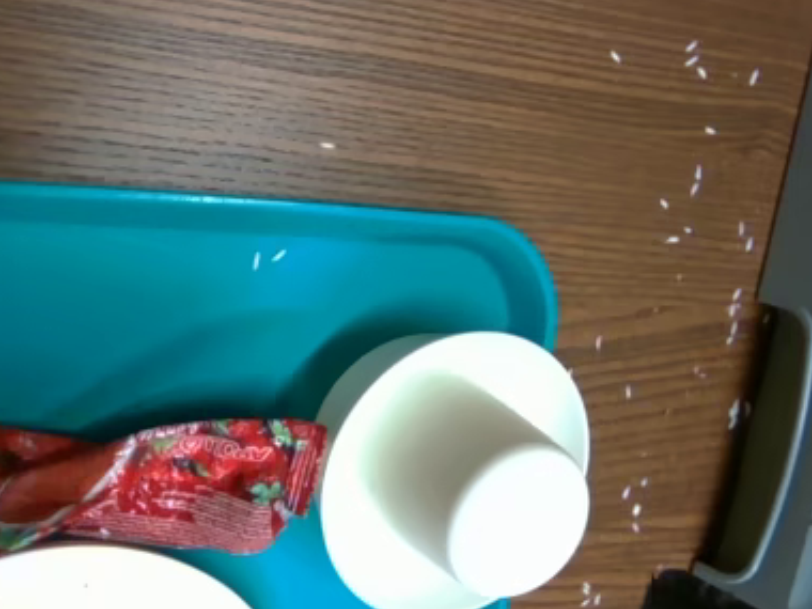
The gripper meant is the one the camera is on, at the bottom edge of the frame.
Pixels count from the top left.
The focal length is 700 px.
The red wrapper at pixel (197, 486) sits 17.2 cm from the gripper's fingertips.
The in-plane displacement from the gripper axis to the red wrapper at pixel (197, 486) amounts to 4.3 cm to the left and 8.9 cm down.
